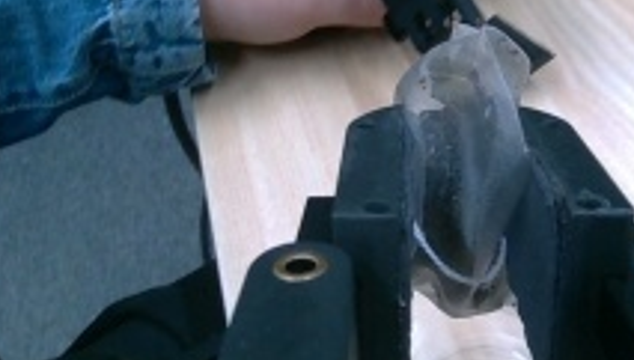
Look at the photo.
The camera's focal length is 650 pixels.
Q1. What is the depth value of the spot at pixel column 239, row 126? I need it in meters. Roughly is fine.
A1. 0.35 meters.

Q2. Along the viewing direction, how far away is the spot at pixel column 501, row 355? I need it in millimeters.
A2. 239 millimeters.

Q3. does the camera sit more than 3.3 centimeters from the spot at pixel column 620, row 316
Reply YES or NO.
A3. YES.

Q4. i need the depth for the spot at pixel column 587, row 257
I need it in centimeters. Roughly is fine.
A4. 7 centimeters.

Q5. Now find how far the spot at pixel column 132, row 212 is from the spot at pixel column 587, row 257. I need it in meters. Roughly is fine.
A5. 1.20 meters.

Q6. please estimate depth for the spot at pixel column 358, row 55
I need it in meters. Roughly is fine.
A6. 0.36 meters.

